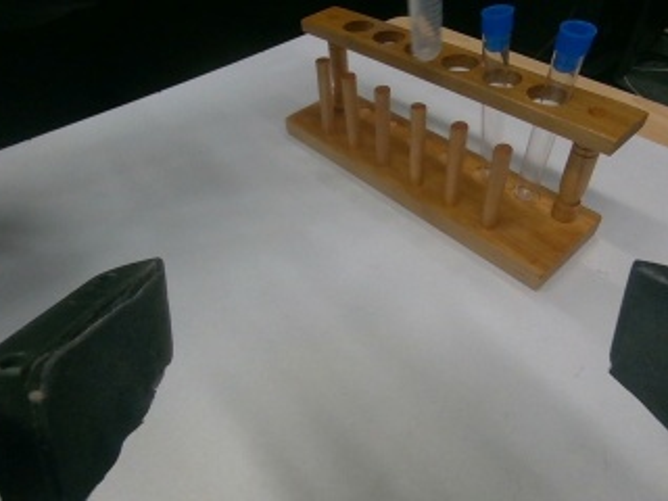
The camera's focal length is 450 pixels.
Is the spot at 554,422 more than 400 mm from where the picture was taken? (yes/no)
No.
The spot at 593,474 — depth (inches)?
Roughly 7.5 in.
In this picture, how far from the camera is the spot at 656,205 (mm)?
Roughly 296 mm.
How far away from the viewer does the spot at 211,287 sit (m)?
Roughly 0.280 m.
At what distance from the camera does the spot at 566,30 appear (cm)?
Roughly 21.4 cm.
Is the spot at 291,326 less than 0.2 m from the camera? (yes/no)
No.
